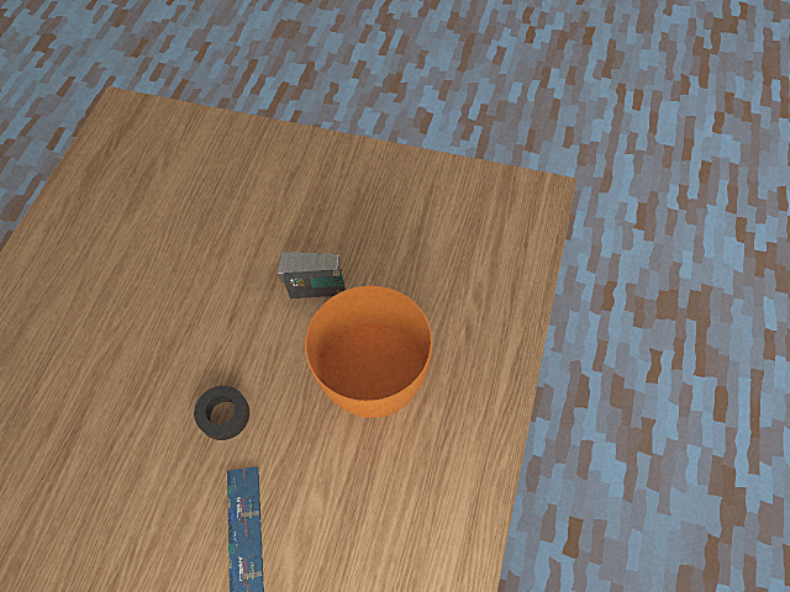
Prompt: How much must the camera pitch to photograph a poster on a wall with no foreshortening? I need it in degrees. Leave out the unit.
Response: 62

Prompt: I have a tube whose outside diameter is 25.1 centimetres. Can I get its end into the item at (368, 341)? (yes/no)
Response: No.

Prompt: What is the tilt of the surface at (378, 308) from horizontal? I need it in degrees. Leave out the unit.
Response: 82

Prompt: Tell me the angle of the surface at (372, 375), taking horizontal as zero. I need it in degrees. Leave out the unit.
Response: 0

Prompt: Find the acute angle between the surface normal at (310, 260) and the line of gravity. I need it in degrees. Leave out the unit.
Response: 0

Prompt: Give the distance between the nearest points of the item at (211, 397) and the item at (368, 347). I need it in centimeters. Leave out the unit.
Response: 8.3

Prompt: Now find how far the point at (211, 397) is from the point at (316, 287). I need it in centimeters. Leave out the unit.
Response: 17.3

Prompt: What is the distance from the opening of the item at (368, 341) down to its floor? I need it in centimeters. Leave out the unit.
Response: 7.4

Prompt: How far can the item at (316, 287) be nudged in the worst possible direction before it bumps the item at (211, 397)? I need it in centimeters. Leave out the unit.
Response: 13.1

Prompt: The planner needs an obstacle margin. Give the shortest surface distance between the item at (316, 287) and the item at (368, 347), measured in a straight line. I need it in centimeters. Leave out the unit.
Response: 3.7

